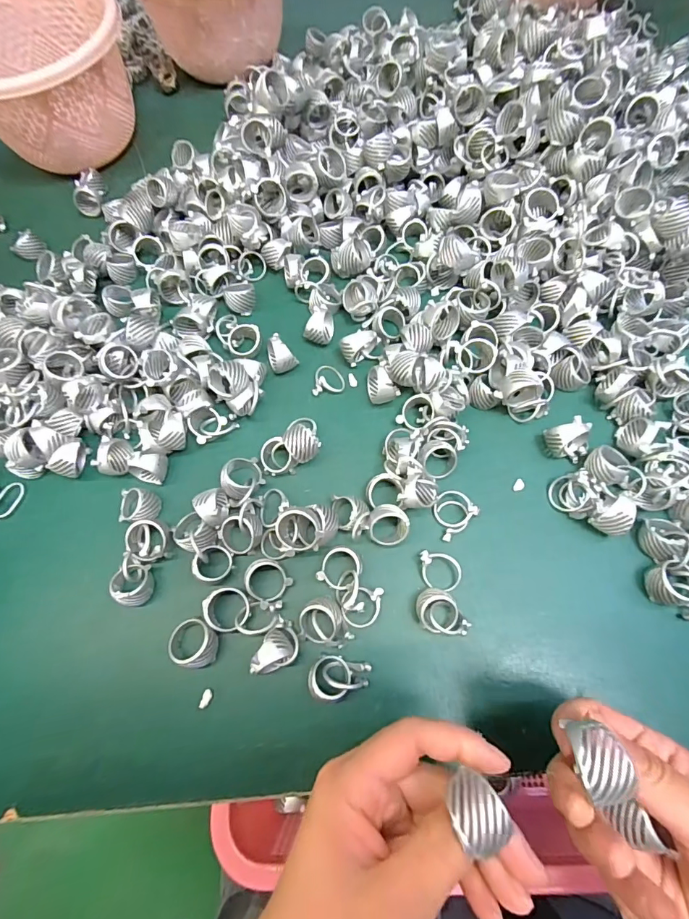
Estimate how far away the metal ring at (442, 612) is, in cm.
23.9
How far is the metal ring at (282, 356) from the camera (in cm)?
29.8
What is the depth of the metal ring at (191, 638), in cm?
23.9
